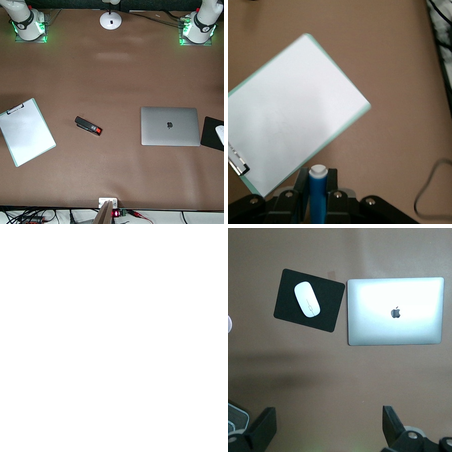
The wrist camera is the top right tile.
What's the distance to the blue marker at column 318, row 200 from the camera position?
=> About 14.8 centimetres from the camera.
What's the depth to point column 259, row 111?
=> I'd say 41.3 centimetres.
What distance is there between point column 238, row 187 and the blue marker at column 318, row 200?
=> Around 32.3 centimetres.
Please report the distance between the lens and point column 345, row 69.
=> 44.0 centimetres.
In this picture, how far from the camera is point column 285, row 41?
=> Maybe 43.8 centimetres.
how far is point column 392, row 160 from point column 285, row 41 in real life
=> Looks like 35.6 centimetres.
Find the real distance, not the image one, between point column 345, row 69 and point column 259, row 111.
=> Roughly 21.0 centimetres in a straight line.
How far does point column 392, row 160 lie from the point of view of this shot?
=> Close to 42.4 centimetres.
